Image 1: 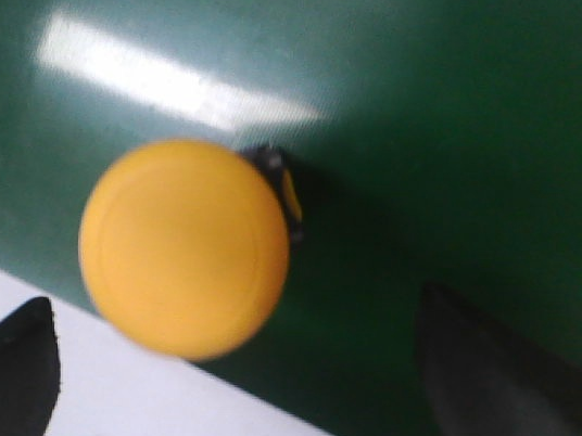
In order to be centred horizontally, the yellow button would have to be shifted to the right.
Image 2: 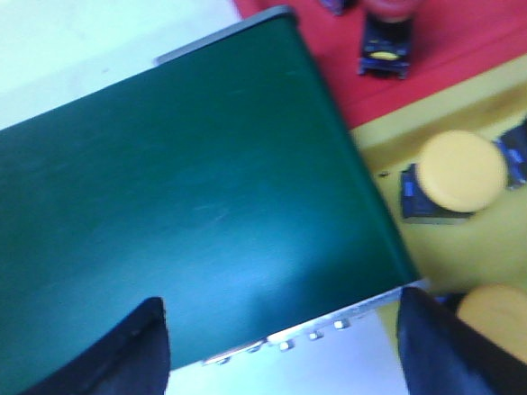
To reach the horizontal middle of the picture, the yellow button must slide left.
